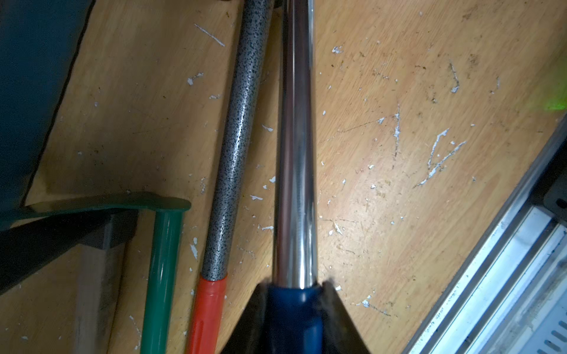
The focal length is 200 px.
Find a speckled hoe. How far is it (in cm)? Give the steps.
Position in the image: (236, 152)
Opposite edges: (217, 174), (242, 179)
Span in the image = sqrt((242 - 217)^2 + (179 - 174)^2) = 25 px
Actual span: about 2.0 cm
Depth = focal length * actual span / span in the image = 200 * 2.0 / 25 = 16.0 cm
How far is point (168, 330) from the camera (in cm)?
19.5
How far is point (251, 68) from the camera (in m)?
0.152
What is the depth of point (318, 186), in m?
0.188
